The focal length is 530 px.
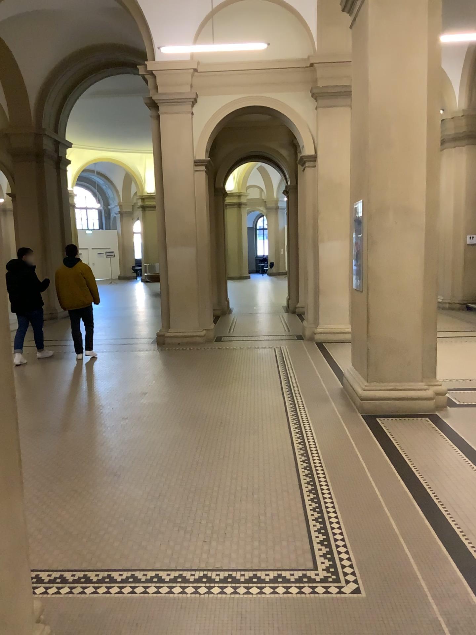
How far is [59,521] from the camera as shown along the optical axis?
126 inches

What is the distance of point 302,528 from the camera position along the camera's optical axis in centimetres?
305

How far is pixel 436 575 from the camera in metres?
2.58

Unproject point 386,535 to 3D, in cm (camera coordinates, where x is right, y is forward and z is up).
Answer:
(83, 294, -126)

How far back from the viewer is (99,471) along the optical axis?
388 cm

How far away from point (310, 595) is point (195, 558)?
2.12 feet

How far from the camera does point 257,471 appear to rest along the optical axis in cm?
383

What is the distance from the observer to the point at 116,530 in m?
3.07

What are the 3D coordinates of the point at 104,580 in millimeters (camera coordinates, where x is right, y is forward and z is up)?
(-660, 2617, -1340)

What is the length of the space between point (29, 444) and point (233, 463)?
1779mm

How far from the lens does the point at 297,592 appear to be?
2.49m

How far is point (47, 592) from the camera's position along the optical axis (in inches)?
100

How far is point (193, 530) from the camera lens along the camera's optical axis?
3053 mm

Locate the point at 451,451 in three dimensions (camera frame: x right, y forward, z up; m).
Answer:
(1.66, 4.08, -1.09)
